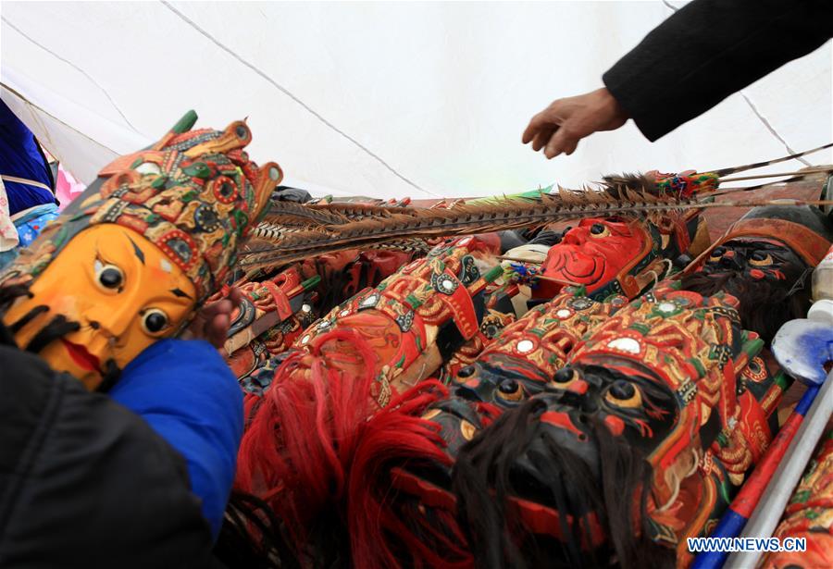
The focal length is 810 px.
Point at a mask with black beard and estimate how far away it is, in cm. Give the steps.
Location: (756, 282)
Endpoints: (703, 263), (809, 302)
Span in pixels = √((809 - 703)² + (302 - 263)²) = 113 px
Actual span ≈ 20.0 cm
Distance from the camera = focal length · actual span / span in pixels = 810 · 20.0 / 113 = 143.4 cm
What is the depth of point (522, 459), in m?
0.953
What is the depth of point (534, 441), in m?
0.967
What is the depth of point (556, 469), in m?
0.939
